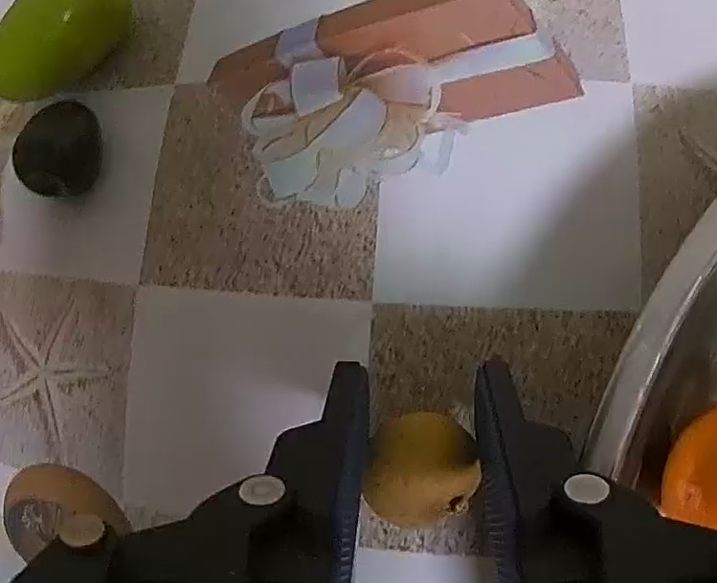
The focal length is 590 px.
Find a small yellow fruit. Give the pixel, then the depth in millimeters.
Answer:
(421,467), 114 millimeters

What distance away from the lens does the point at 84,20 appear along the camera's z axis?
0.15 meters

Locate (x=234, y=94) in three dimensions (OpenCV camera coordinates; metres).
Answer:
(-0.037, -0.056, 0.159)

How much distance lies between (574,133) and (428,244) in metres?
0.05

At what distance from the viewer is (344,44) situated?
155 mm

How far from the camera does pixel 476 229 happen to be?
14.1 centimetres

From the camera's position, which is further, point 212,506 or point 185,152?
point 185,152

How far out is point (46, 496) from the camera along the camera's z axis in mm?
152

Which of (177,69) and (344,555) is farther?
(177,69)

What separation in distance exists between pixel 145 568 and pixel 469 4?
0.15 m

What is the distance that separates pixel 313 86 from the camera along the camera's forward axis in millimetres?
155

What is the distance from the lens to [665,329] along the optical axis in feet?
0.33

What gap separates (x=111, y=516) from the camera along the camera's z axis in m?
0.15

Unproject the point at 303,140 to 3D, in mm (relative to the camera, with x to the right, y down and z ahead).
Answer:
(-15, -40, 153)

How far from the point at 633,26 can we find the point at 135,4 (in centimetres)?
16.1

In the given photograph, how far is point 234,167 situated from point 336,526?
0.349 feet

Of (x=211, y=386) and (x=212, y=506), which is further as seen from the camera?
(x=211, y=386)

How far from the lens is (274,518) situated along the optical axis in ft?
0.25
